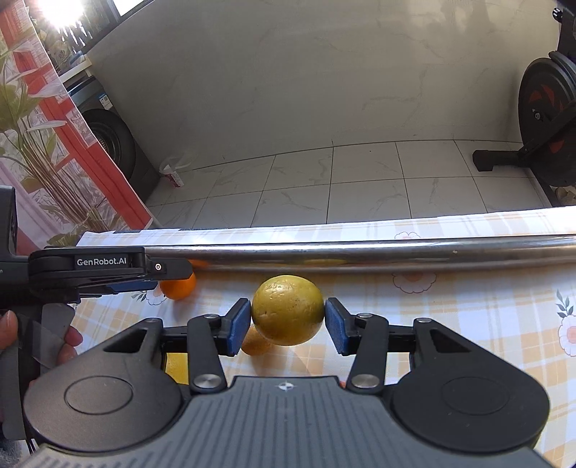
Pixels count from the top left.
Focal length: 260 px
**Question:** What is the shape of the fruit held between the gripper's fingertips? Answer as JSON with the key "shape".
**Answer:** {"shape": "round"}

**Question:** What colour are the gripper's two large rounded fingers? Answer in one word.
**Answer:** Black

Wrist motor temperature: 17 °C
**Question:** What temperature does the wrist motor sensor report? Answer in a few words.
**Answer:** 17 °C

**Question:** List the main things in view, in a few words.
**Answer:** Gripper, fruits, metal bar, patterned cloth, tiled floor

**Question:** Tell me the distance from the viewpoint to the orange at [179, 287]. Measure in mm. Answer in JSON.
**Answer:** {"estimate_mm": 246}

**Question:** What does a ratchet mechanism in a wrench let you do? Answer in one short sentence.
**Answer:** It lets you turn a fastener in one direction without repositioning the wrench after each stroke.

